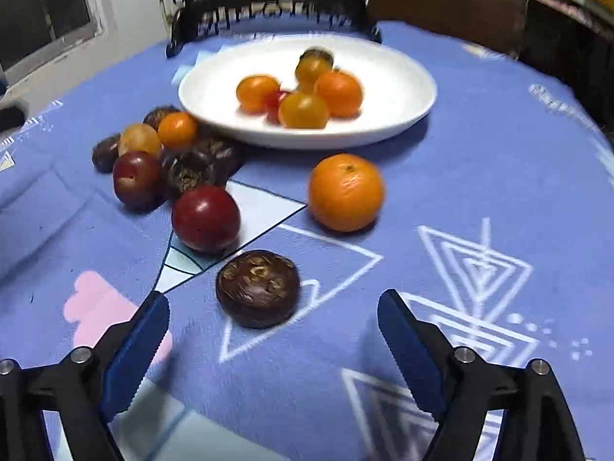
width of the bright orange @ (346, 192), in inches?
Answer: 1.7 in
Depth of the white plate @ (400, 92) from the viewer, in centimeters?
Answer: 27.2 cm
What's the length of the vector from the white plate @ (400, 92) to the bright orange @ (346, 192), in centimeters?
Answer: 18.9 cm
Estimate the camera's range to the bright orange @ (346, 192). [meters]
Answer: 0.154 m
